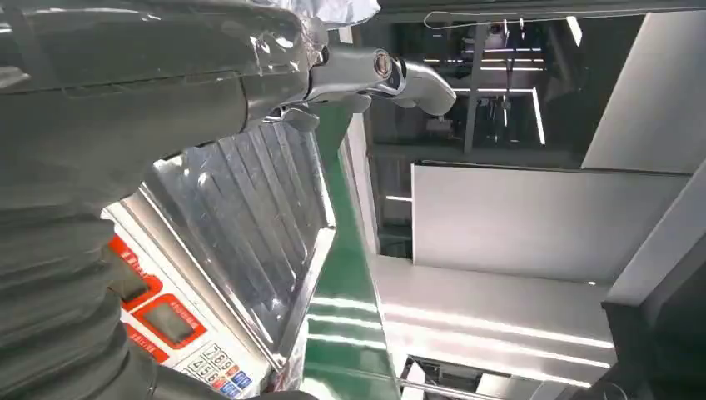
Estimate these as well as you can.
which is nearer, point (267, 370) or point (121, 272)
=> Point (121, 272)
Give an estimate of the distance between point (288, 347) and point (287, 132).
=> 23.9 cm
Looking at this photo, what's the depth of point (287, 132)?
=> 39.0 cm
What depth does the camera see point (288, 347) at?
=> 39.9 cm
